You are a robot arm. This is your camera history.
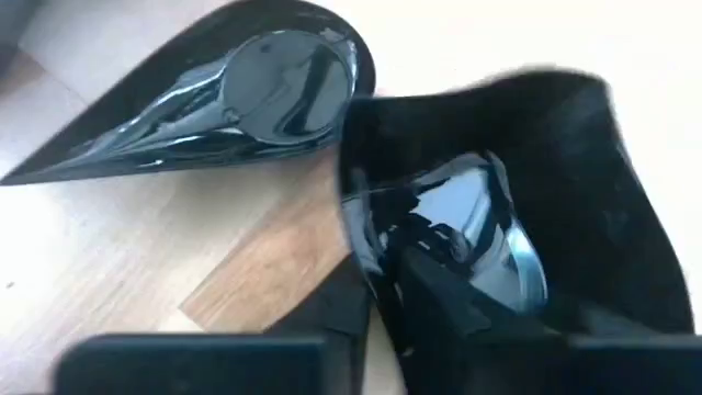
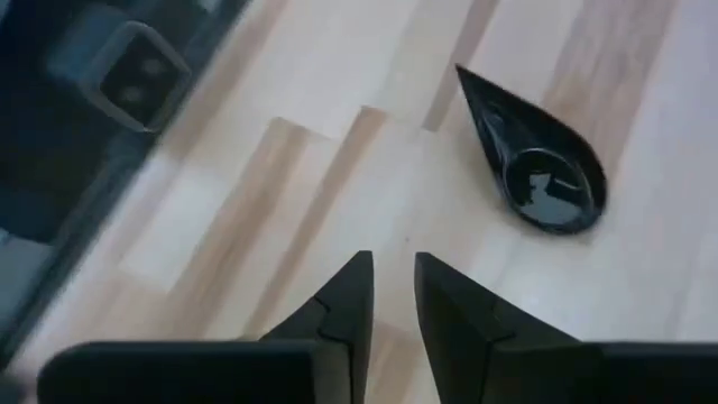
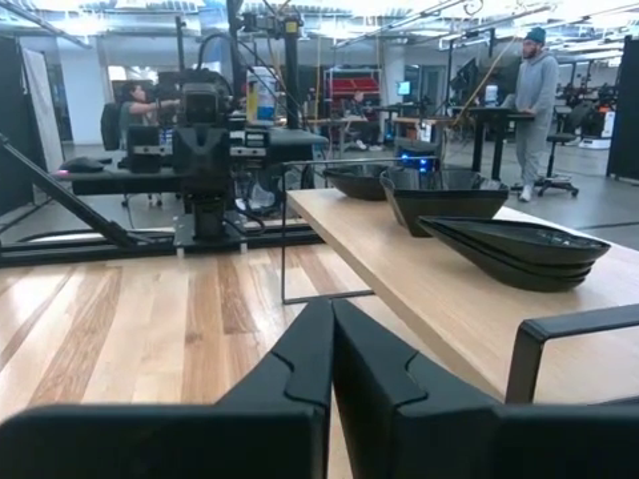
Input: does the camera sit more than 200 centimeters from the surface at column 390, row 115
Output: Yes.
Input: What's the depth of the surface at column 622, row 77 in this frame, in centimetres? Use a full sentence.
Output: The distance between the lens and the surface at column 622, row 77 is 452.5 centimeters.
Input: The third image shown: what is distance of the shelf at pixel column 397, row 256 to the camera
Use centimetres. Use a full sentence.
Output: The shelf at pixel column 397, row 256 appears at a camera distance of 29.4 centimeters.
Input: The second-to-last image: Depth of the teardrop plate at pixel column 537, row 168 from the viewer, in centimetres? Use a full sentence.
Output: Seen from the camera, the teardrop plate at pixel column 537, row 168 lies at a depth of 17.6 centimeters.
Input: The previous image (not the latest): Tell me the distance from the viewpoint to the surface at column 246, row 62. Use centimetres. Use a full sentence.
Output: The estimated depth of the surface at column 246, row 62 from the camera is 22.2 centimeters.
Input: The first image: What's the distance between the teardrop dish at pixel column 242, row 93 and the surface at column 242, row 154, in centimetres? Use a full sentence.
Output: The estimated distance from the surface at column 242, row 154 to the teardrop dish at pixel column 242, row 93 is 1.7 centimeters.
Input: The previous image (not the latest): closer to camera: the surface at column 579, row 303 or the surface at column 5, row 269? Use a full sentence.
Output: Between the surface at column 579, row 303 and the surface at column 5, row 269, the one more in the foreground is the surface at column 579, row 303.
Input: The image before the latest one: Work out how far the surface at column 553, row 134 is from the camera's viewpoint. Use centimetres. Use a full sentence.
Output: Seen from the camera, the surface at column 553, row 134 lies at a depth of 17.8 centimeters.
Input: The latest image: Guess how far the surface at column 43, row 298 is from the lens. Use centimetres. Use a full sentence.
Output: The surface at column 43, row 298 lies at roughly 55.5 centimeters from the camera.
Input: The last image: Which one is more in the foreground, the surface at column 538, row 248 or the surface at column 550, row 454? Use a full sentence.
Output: Out of the surface at column 538, row 248 and the surface at column 550, row 454, closest to the camera is the surface at column 550, row 454.
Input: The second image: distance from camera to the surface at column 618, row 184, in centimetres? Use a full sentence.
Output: As far as I can tell, the surface at column 618, row 184 is 17.8 centimeters from the camera.
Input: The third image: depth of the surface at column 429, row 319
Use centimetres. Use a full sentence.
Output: The distance between the lens and the surface at column 429, row 319 is 20.7 centimeters.
